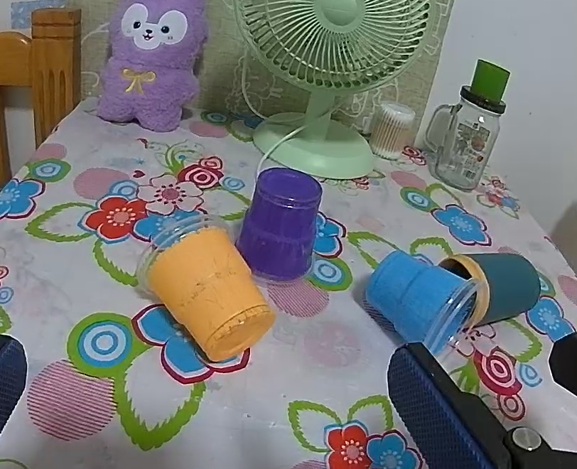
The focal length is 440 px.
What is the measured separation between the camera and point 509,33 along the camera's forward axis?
0.64m

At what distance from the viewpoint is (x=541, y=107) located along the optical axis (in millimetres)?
724

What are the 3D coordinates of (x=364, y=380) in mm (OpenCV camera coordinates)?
(59, 107, 308)

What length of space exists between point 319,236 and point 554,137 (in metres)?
0.64

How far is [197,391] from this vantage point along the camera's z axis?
0.27 metres

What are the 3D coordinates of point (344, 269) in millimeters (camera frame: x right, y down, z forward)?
(53, 33, 409)

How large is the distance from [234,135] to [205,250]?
1.158ft

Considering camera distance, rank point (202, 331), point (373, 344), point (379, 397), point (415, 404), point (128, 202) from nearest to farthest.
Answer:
point (415, 404) → point (202, 331) → point (379, 397) → point (373, 344) → point (128, 202)

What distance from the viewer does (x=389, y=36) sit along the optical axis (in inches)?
17.08

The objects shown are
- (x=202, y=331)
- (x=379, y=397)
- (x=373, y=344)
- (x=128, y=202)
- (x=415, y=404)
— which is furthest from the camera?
(x=128, y=202)

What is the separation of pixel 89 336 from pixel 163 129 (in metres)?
0.36

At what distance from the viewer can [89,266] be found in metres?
0.33

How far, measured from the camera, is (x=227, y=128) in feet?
2.03

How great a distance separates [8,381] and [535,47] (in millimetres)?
860

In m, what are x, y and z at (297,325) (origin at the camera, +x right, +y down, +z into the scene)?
(0.008, 0.071, 0.339)

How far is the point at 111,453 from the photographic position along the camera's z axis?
216mm

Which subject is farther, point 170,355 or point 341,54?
point 341,54

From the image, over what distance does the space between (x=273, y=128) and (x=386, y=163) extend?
0.18m

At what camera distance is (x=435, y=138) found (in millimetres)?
642

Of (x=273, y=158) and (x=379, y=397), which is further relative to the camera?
(x=273, y=158)

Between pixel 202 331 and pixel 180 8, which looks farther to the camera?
pixel 180 8

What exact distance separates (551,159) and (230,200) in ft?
2.34

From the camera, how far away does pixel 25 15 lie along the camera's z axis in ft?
1.73
